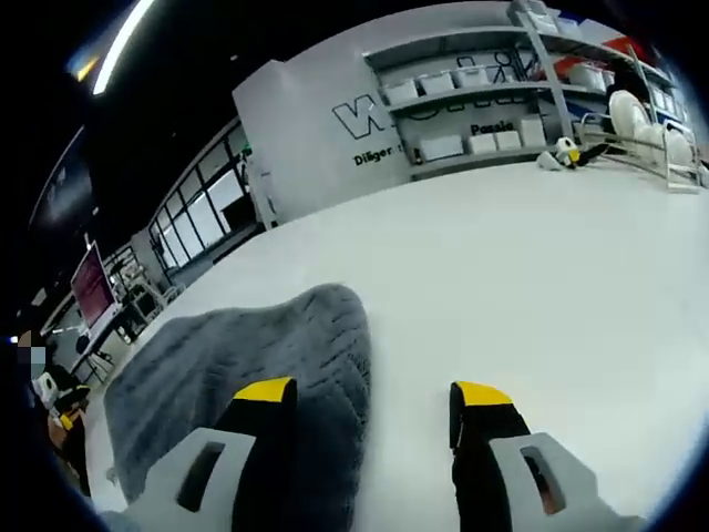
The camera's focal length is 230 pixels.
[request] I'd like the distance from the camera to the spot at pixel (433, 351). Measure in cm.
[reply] 15.3cm
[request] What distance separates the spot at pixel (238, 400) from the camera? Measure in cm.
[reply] 7.9cm
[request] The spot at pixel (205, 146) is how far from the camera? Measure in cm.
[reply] 297.8cm
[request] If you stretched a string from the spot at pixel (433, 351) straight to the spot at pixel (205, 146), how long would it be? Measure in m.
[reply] 4.764m
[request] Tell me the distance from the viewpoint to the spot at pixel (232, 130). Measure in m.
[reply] 2.820m
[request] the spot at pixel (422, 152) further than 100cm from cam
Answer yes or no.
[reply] yes
